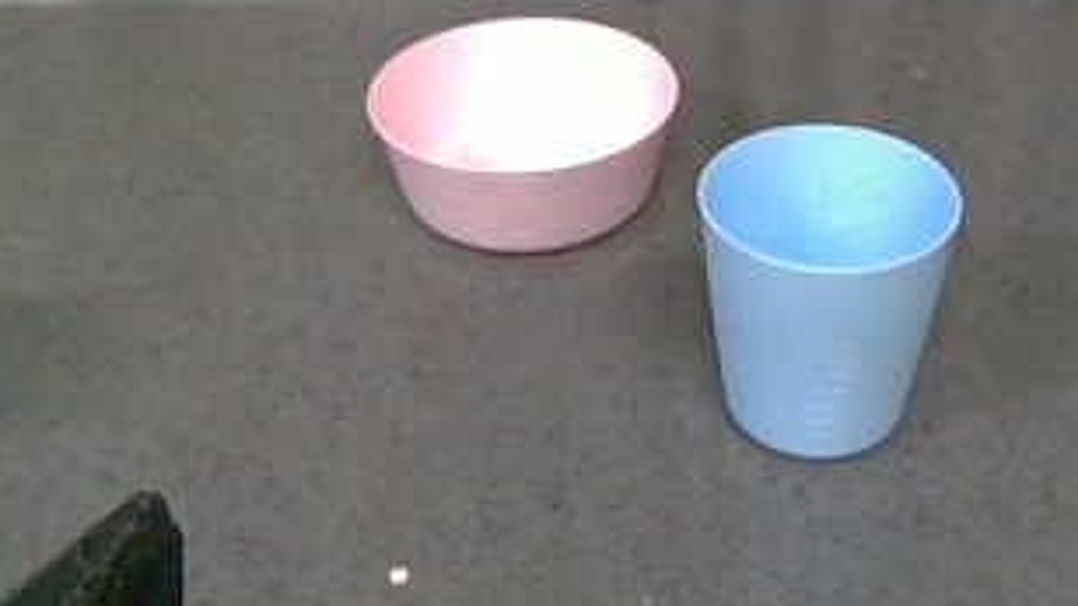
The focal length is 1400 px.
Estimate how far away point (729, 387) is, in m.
0.44
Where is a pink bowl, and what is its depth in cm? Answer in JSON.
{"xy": [523, 127], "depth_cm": 59.5}
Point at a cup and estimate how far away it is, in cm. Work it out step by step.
Location: (834, 222)
Endpoints: (831, 127), (831, 457)
Apparent span = 457 - 127 = 330 px
Real span: about 10.3 cm
Distance from the camera = focal length * real span / apparent span = 1400 * 10.3 / 330 = 43.7 cm
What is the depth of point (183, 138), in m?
0.60
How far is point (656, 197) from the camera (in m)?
0.56
